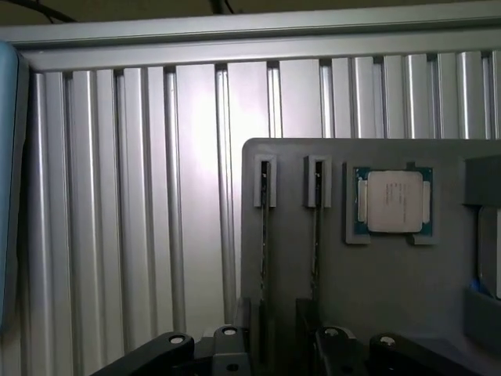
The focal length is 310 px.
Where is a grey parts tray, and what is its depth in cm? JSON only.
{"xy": [401, 285], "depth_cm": 22.2}
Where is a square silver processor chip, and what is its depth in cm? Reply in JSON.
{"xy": [395, 203], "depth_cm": 20.9}
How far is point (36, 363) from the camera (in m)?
0.237
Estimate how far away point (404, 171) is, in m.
0.210
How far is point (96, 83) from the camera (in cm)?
23.8
